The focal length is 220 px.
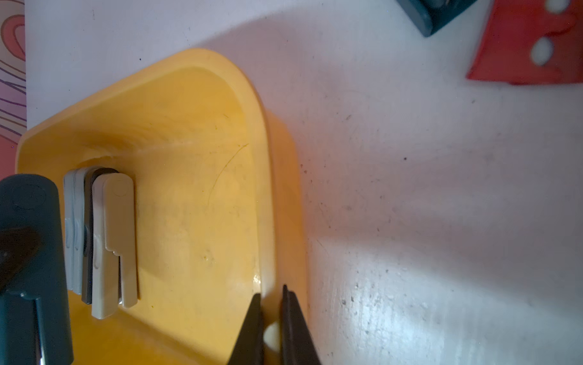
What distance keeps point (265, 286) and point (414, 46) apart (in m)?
0.137

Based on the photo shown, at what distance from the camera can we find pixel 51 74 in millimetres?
363

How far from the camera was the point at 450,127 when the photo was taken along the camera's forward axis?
11.6cm

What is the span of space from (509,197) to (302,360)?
117 millimetres

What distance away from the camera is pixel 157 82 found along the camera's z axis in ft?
0.403

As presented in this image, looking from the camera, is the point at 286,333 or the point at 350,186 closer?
the point at 286,333

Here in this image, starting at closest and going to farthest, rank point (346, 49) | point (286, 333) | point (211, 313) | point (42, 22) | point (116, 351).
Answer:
point (286, 333)
point (346, 49)
point (211, 313)
point (116, 351)
point (42, 22)

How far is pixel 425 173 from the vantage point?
0.122m

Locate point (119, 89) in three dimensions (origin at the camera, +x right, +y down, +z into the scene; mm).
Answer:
(-113, -57, 135)

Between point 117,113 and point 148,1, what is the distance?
5.87 inches

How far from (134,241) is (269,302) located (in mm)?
229

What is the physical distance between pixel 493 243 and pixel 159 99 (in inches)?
8.13

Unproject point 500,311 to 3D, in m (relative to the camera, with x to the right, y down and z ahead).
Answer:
(0.101, 0.058, 0.111)

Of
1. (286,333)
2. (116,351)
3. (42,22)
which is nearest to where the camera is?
(286,333)

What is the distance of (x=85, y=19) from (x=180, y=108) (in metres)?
0.315

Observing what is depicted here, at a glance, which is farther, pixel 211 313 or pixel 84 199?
pixel 84 199

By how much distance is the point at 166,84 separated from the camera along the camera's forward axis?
12.4 cm

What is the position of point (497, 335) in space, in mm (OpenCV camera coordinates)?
(100, 70, 112)

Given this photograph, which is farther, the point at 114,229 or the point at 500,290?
the point at 114,229

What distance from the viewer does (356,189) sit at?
138 millimetres

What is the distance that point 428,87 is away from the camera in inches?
4.72

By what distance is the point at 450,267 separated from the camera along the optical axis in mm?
119

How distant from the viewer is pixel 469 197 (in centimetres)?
11.4
